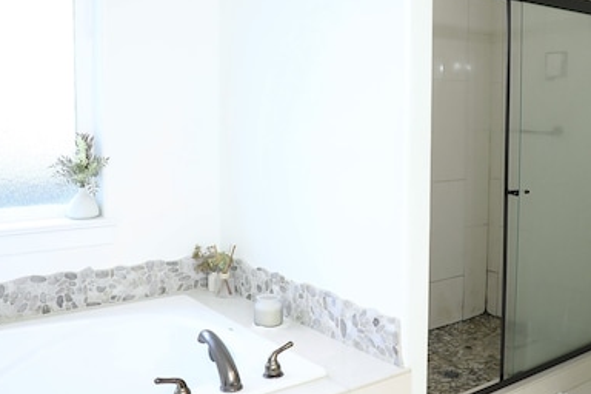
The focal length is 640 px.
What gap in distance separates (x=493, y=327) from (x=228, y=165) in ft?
6.31

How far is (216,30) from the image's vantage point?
2852mm

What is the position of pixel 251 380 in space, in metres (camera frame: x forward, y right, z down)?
(1.92, -0.12, 0.54)

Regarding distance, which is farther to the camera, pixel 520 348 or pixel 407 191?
pixel 520 348

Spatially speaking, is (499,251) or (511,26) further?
(499,251)

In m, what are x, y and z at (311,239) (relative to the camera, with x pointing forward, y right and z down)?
(2.37, 0.06, 0.15)

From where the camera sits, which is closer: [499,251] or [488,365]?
[488,365]

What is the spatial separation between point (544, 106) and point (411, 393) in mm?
1480

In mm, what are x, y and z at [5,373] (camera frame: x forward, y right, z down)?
(2340, -986, 601)

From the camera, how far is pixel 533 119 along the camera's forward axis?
9.00 feet

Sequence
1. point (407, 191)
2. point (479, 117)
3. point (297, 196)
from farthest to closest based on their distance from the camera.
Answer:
point (479, 117) > point (297, 196) > point (407, 191)

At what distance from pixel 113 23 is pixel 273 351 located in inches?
57.3

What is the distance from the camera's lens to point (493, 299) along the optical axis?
389 centimetres

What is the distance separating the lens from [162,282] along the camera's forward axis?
2.84m

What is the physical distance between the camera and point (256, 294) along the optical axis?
8.93ft

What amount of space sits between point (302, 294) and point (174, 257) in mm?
714

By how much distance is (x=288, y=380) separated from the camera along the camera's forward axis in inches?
74.7

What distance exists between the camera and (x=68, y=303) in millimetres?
2622

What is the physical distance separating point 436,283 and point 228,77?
5.68ft

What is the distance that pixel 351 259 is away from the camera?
2179 mm

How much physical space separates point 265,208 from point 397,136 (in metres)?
0.85

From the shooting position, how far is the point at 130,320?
2536mm

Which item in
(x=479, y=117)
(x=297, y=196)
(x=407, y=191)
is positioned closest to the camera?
(x=407, y=191)
